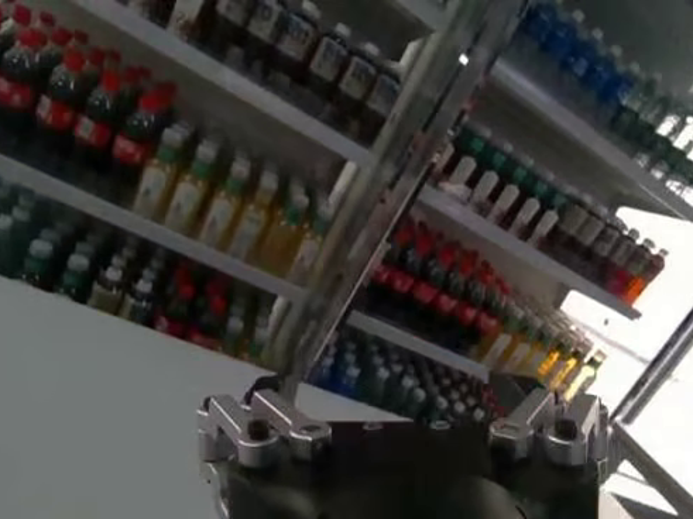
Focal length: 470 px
**I'd like the distance from the camera to the spot at pixel (640, 78). I need it in centimetres.**
117.8

**In this image, which is closer: the spot at pixel (195, 81) or the spot at pixel (594, 164)?**
spot at pixel (195, 81)

**What's the distance from my viewpoint to the spot at pixel (446, 272) (centimetres)?**
120.2

